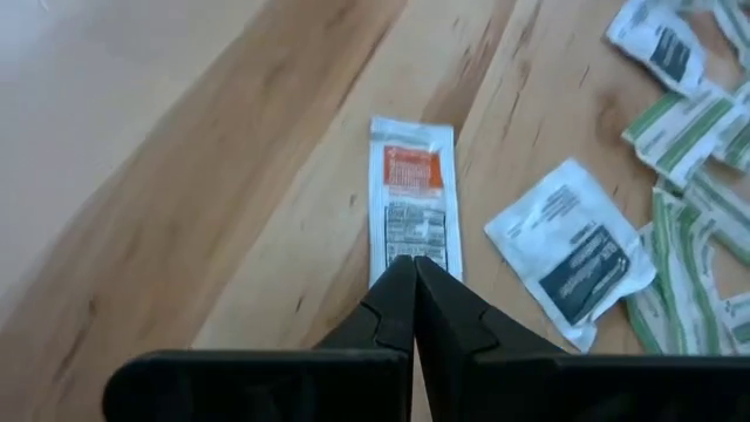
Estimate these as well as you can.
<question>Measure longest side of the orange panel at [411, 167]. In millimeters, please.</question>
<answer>21 mm</answer>
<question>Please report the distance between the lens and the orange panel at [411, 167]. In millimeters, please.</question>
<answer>134 mm</answer>
